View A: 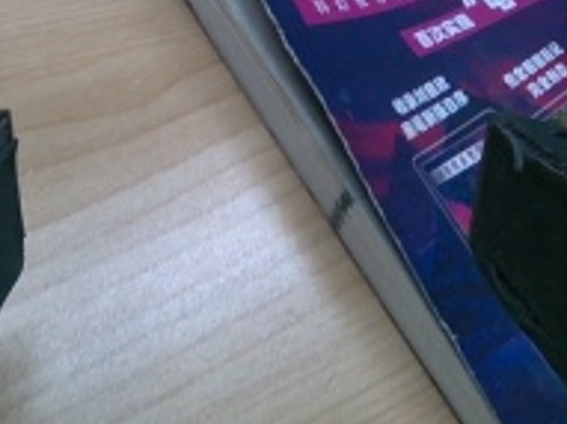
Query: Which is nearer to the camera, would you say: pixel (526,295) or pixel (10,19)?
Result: Pixel (526,295).
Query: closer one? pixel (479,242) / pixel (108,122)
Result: Pixel (479,242).
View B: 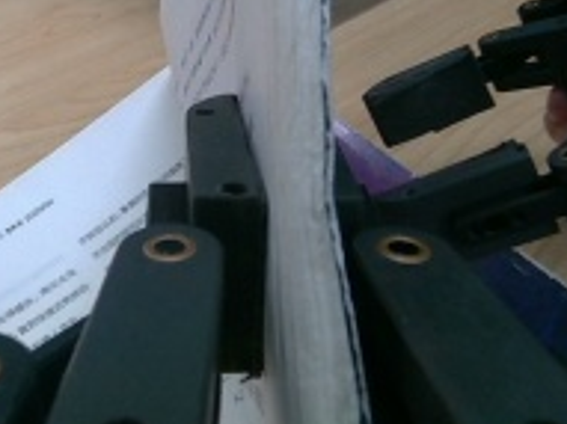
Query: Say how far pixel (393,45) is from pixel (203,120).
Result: 24.4 centimetres.
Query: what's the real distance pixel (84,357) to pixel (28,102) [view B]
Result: 22.5 centimetres.
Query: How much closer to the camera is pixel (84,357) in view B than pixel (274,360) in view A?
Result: 8.1 centimetres.
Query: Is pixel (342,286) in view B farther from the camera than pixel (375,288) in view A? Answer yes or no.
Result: No.
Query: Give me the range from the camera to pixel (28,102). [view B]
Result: 25.6 centimetres.
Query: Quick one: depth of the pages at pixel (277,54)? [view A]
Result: 16.5 centimetres.
